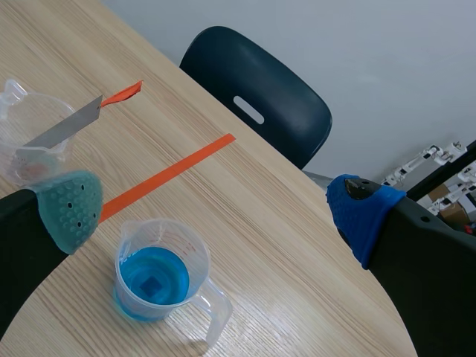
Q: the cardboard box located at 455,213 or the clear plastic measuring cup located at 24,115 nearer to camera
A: the clear plastic measuring cup
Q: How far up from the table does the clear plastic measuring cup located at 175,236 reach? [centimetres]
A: 8.6 cm
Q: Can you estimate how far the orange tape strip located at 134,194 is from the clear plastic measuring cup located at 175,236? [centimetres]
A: 12.9 cm
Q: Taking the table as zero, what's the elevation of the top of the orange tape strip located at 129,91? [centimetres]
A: 16.9 cm
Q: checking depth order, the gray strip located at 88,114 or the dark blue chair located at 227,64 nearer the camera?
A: the gray strip
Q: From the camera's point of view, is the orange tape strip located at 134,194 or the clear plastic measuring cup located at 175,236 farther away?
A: the orange tape strip
